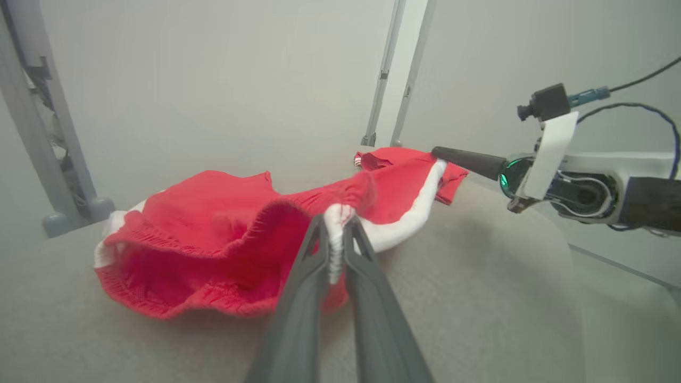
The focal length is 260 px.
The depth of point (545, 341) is 0.263 m.
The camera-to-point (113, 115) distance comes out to 0.465 m.
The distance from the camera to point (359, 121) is 1.062 m.
